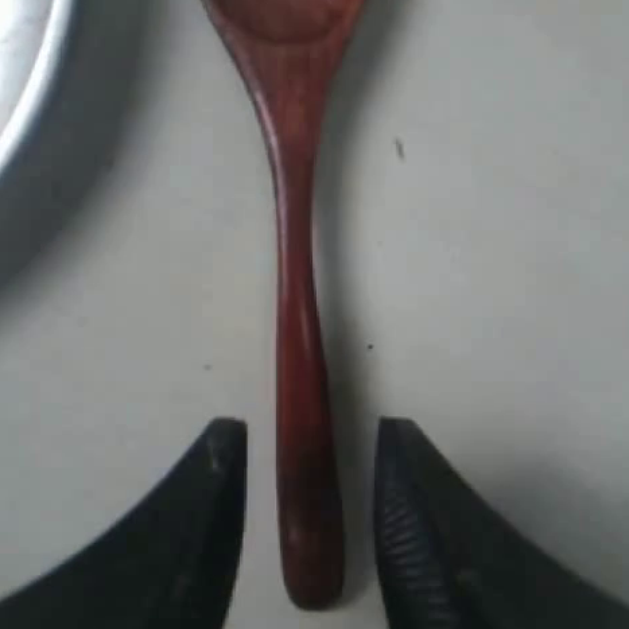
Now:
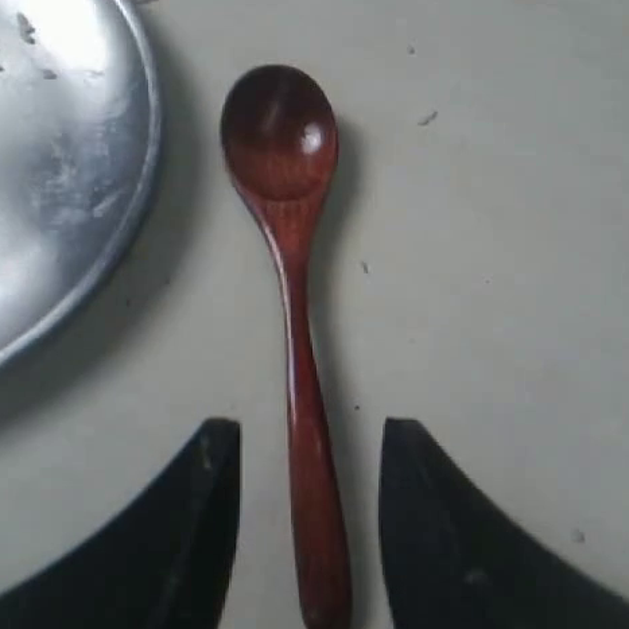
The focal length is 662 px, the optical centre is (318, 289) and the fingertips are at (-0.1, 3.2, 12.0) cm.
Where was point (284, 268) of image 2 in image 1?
[282, 162]
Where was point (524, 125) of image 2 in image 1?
out of view
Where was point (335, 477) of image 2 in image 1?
[331, 446]
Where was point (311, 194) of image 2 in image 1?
[328, 37]
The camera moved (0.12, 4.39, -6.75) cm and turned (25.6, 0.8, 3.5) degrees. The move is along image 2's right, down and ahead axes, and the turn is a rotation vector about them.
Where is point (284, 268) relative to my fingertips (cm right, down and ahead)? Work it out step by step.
Same point in image 1: (282, 162)
Lens distortion: small
With the camera's turn undone = (282, 162) rotated by (-25.6, -0.8, -3.5) degrees = (273, 466)
Parallax in y = 466 - 268 = 198 px
Pixels from centre = 466 - 289 = 177 px
Depth = (focal length * move down - pixels from centre * move ahead) / parallax = (662 * 4.39 - 177 * (-6.75)) / 198 = (2906.18 - (-1194.75)) / 198 = 4100.93 / 198 = 20.7 cm
Right of the camera = (x - centre x) * depth / focal length = (284 - 318) * 20.7 / 662 = -1.1 cm
Down from the camera = (y - centre y) * depth / focal length = (268 - 289) * 20.7 / 662 = -0.7 cm
Offset = (right, down, depth) - fingertips = (-1.1, -0.7, 20.7) - (-0.1, 3.2, 12.0) = (-1.0, -3.9, 8.7) cm
Between the fingers? no
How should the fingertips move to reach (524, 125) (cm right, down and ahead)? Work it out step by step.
Same point in image 1: out of view, so can't triangulate
Estimated depth ≈ 25.2 cm
Right of the camera = (x - centre x) * depth / focal length = (524 - 318) * 25.2 / 662 = 7.8 cm
Down from the camera = (y - centre y) * depth / focal length = (125 - 289) * 25.2 / 662 = -6.2 cm
Offset = (right, down, depth) - fingertips = (7.8, -6.2, 25.2) - (-0.1, 3.2, 12.0) = (7.9, -9.4, 13.2) cm
Between the fingers? no
